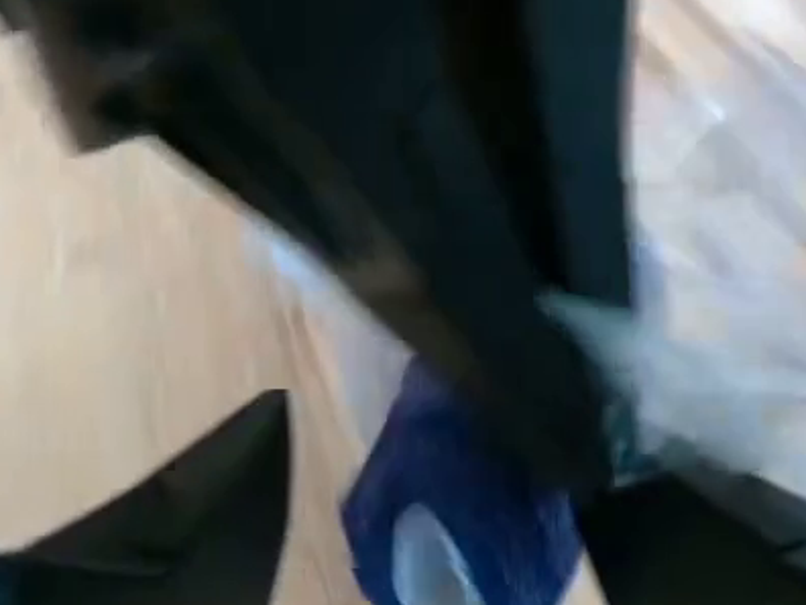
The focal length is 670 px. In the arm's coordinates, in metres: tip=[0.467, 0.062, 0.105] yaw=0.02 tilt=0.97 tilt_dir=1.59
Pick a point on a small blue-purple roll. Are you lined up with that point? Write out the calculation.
Small blue-purple roll: pixel (456, 530)
Going straight down, the gripper lands at: (434, 425)
Gap right in the image ≈ 0.002 m
Gap up in the image ≈ -0.019 m
Image right, in the arm's axes = (cos(yaw), sin(yaw)) = (cos(0.02), sin(0.02)) = (1.000, 0.020)
Image up, in the arm's axes = (-sin(yaw), cos(yaw)) = (-0.020, 1.000)
Move = gap right × image right + gap up × image up = 0.002 × (1.000, 0.020) + (-0.019) × (-0.020, 1.000) = (0.002, -0.019) m
Target = tip + move = (0.467, 0.062) + (0.002, -0.019) = (0.469, 0.043) m
Distance to move = √(0.002² + (-0.019)²) = 0.019 m
Lined up (within 0.02 m)? 0.019 < 0.02, so yes
